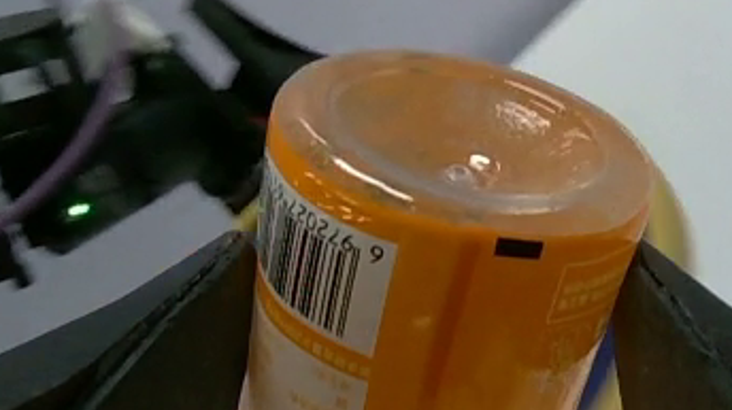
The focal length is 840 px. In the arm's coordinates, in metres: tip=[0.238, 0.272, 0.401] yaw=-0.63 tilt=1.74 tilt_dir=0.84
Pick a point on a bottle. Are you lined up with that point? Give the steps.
Bottle: pixel (454, 209)
Where the gripper would land if it went straight down: (435, 251)
Gap right in the image ≈ 0.021 m
Gap up in the image ≈ -0.028 m (measured in the arm's xy plane; from this camera angle, the point appears above the landing spot)
Image right, in the arm's axes = (cos(yaw), sin(yaw)) = (cos(-0.63), sin(-0.63)) = (0.808, -0.589)
Image up, in the arm's axes = (-sin(yaw), cos(yaw)) = (0.589, 0.808)
Move = gap right * image right + gap up * image up = 0.021 * (0.808, -0.589) + (-0.028) * (0.589, 0.808) = (0.000, -0.035) m
Goal = tip + move = (0.238, 0.272) + (0.000, -0.035) = (0.238, 0.237) m
Length of the move = sqrt(0.000^2 + (-0.035)^2) = 0.035 m
Lined up (within 0.02 m)? 0.035 >= 0.02, so no
